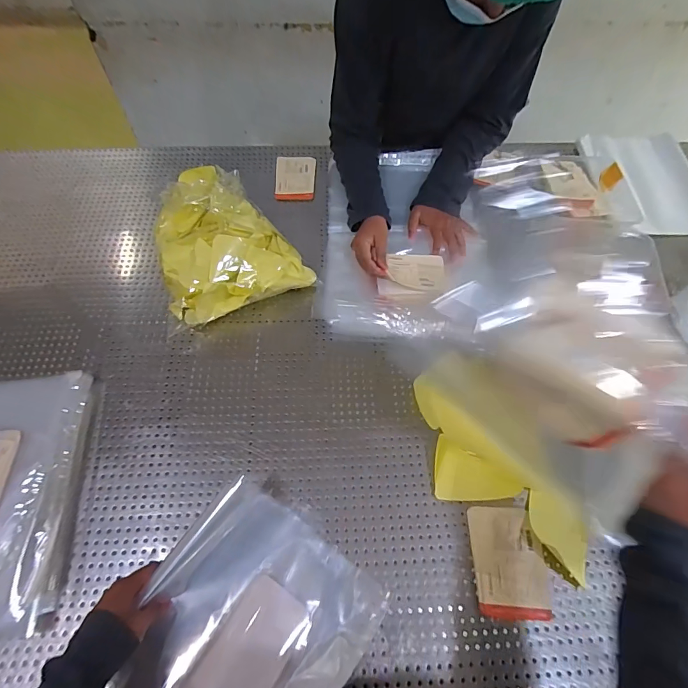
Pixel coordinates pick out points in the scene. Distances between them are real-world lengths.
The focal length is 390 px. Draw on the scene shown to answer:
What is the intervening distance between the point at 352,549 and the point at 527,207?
2.317ft

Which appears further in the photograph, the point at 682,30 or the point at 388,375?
the point at 682,30

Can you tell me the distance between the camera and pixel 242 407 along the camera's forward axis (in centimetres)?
64.1

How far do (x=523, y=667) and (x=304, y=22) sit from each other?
161.1cm

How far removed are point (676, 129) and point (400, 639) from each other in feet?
6.655

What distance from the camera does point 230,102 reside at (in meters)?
1.410

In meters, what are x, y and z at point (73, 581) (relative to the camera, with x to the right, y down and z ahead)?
(-0.345, 0.303, 0.503)

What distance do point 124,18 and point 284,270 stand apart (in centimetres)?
104.6

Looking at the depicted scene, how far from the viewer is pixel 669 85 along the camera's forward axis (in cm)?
143.2

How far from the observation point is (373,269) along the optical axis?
0.724 m

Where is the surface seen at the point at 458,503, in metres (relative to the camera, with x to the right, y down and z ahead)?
(0.167, 0.233, 0.577)

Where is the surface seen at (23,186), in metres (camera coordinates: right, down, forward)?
(-0.683, -0.335, 0.840)

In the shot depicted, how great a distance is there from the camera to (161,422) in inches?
24.29

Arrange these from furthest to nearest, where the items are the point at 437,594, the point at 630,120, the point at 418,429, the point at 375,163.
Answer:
the point at 630,120, the point at 375,163, the point at 418,429, the point at 437,594

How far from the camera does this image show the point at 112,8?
1.108m

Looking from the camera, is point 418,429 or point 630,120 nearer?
point 418,429

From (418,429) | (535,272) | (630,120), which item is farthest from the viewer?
(630,120)

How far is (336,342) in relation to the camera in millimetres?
702

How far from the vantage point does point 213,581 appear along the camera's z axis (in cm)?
49.8

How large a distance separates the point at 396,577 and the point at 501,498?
7.32 inches

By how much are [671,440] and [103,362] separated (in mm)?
739

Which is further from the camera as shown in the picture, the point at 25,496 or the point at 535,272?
the point at 535,272

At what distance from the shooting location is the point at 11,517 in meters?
0.515
